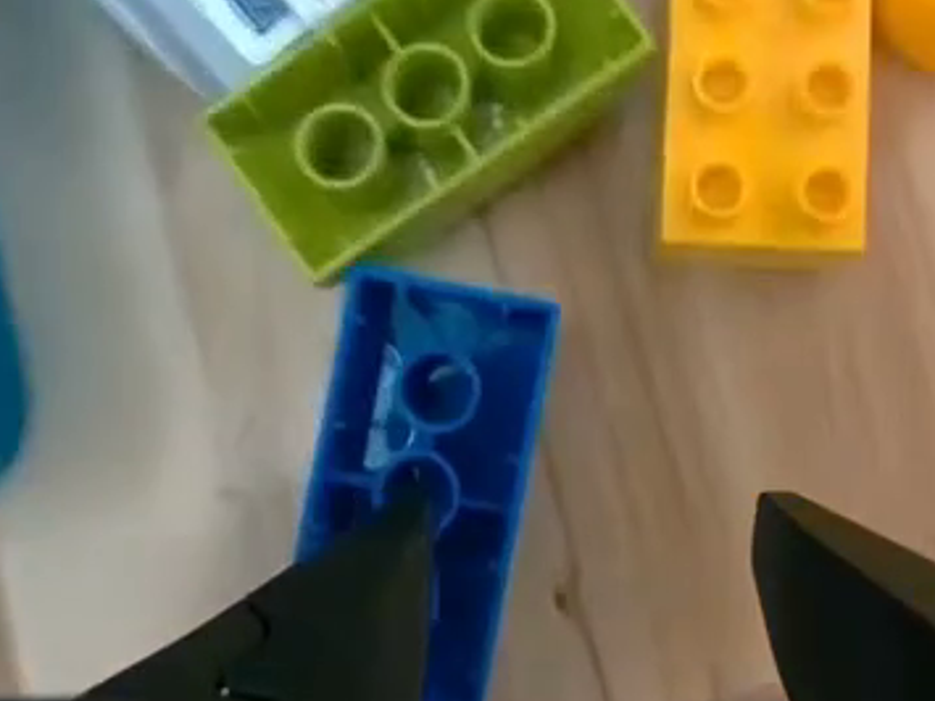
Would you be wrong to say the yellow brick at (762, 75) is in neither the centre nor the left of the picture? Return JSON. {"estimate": "no"}
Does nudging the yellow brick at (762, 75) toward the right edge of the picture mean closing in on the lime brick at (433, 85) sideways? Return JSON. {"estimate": "no"}
